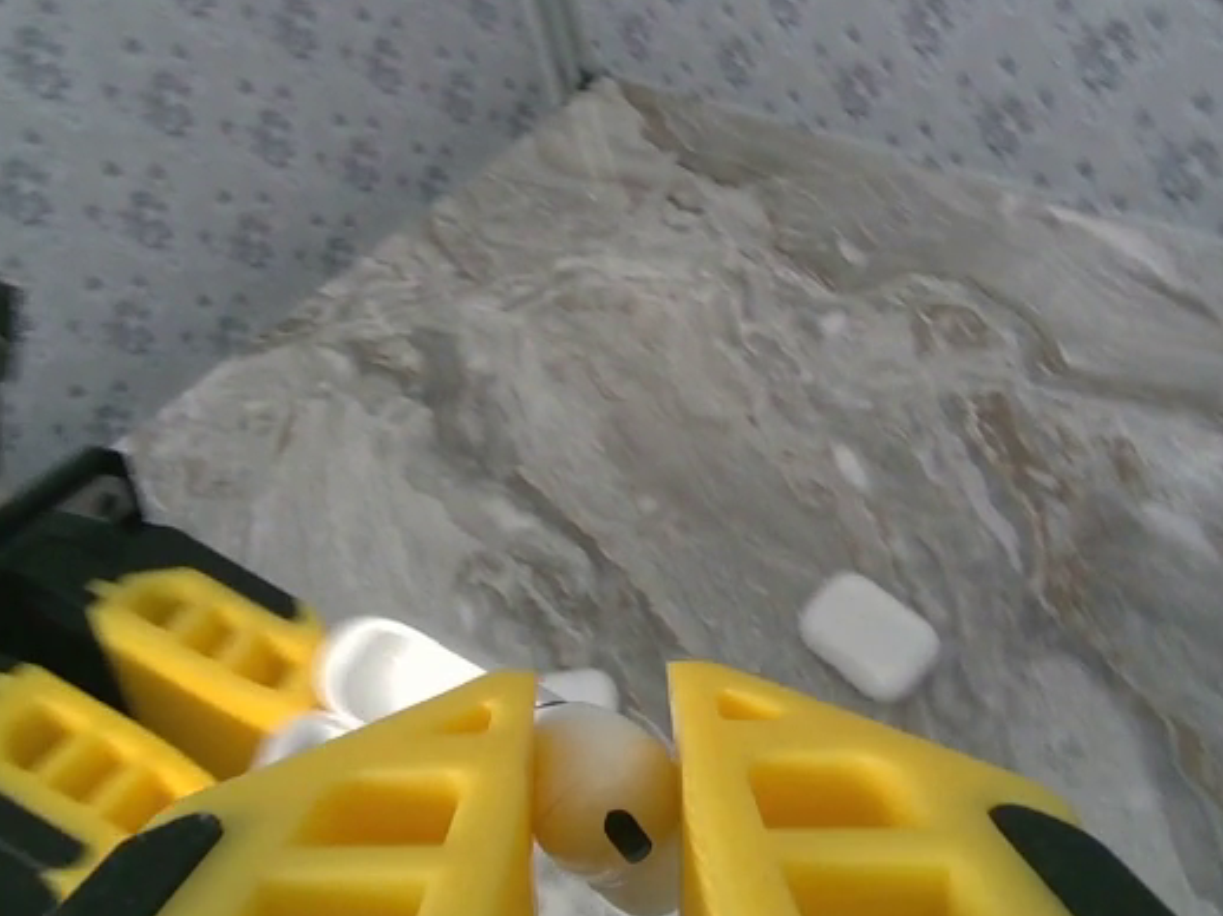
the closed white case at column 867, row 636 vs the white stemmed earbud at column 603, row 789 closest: the white stemmed earbud
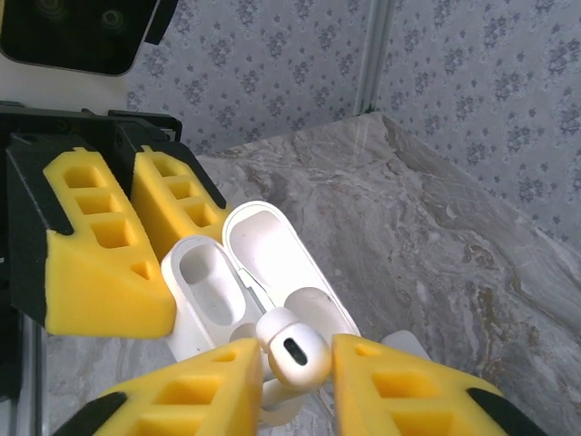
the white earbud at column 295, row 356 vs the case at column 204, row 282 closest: the white earbud
